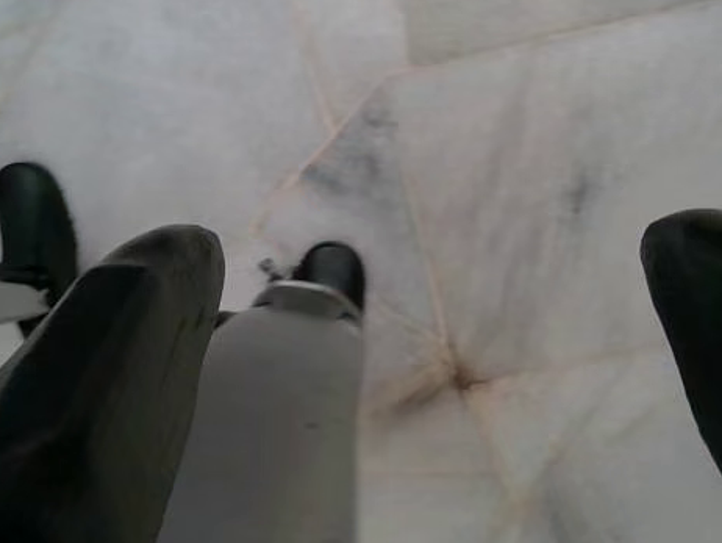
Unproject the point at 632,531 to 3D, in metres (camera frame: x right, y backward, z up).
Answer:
(0.276, -0.661, -0.263)

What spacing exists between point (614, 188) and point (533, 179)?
0.255 feet

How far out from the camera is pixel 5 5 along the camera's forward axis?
0.579m

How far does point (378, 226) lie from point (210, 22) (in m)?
0.252

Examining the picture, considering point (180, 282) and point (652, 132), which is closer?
point (180, 282)

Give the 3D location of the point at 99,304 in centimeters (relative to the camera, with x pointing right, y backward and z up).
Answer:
(-2.8, -6.7, -0.3)

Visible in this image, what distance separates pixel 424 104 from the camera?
0.588m

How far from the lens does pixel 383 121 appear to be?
592 mm

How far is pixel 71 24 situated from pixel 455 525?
629 mm

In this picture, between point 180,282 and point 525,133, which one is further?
point 525,133

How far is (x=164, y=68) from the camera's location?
588 millimetres

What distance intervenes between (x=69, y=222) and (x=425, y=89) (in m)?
0.375

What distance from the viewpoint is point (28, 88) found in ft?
1.950

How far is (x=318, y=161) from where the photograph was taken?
0.601 metres

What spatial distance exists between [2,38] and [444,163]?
1.460 feet

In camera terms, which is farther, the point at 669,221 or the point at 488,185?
the point at 488,185

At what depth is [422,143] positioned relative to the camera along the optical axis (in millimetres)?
595

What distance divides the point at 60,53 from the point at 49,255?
0.196m

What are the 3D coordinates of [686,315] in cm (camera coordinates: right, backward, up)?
(4.6, -8.9, -0.6)

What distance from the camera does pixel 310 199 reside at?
23.96 inches

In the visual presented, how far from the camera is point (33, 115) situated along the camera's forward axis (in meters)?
0.600
